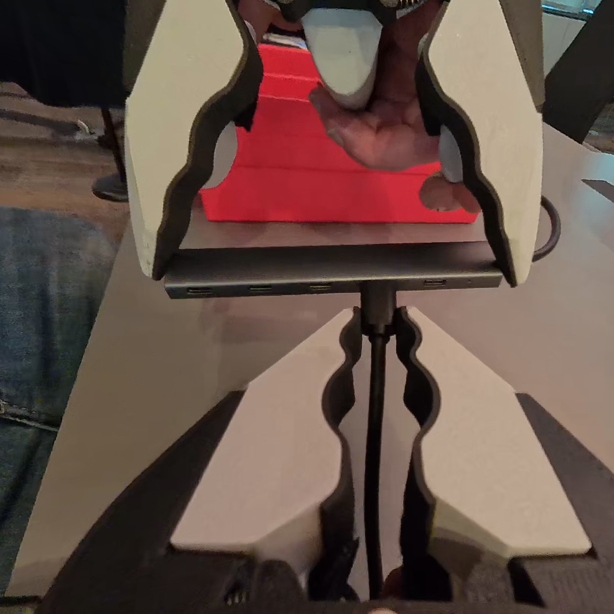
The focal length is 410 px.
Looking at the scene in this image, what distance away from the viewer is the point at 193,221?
38.7 cm

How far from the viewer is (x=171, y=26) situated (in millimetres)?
144

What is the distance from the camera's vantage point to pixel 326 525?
0.219ft

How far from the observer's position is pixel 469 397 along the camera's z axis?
8.6cm

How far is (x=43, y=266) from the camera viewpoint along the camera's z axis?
351 millimetres

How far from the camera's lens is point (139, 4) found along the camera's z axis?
0.145m

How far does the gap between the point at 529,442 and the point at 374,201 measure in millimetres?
342

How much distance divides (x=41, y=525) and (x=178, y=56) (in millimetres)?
179

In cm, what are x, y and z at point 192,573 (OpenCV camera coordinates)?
(-1.6, 3.9, 6.0)

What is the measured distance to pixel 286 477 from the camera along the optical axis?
73mm

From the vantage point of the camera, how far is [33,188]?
1971 mm

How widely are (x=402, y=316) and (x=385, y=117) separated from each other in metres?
0.113

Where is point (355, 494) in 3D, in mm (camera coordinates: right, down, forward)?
(24, 90, 187)

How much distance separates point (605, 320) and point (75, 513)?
1.219 feet

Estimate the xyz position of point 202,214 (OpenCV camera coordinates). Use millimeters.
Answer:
(-85, -78, 400)

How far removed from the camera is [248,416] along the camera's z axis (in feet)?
0.291
